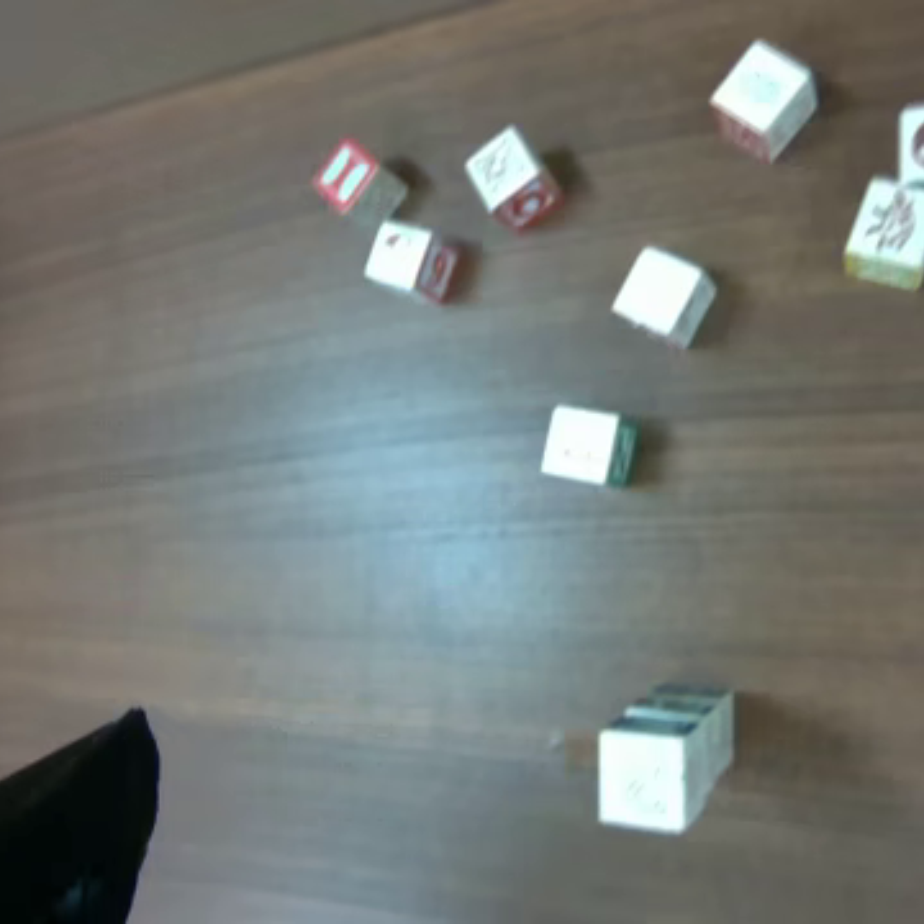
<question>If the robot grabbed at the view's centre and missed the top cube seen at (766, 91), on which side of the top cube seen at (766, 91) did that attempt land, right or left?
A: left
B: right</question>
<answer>A</answer>
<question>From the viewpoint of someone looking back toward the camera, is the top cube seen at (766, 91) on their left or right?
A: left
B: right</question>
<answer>A</answer>
